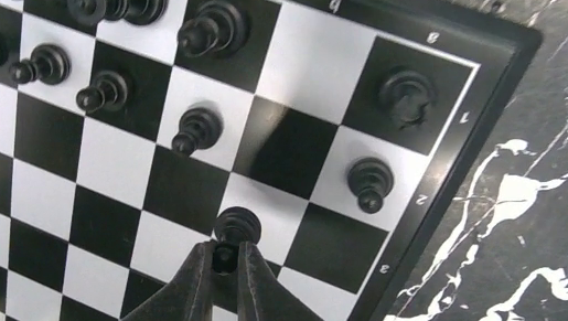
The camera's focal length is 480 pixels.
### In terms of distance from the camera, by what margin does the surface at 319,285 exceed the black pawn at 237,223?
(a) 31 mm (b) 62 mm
a

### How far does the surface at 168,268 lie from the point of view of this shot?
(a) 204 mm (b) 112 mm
a

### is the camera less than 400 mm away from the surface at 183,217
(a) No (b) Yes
b

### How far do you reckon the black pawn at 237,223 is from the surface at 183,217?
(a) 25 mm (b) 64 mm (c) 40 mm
c

